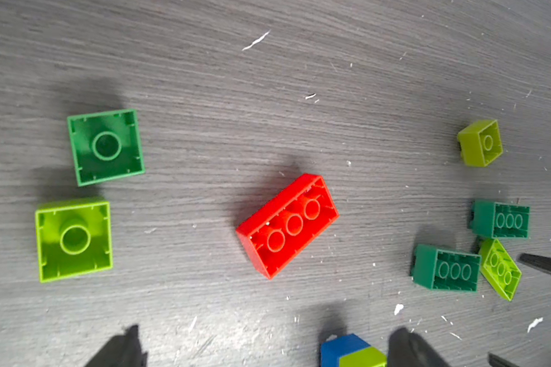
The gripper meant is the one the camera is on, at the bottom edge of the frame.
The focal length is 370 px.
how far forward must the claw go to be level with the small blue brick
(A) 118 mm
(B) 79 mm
(A) 118 mm
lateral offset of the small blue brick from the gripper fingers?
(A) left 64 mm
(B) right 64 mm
(B) right 64 mm
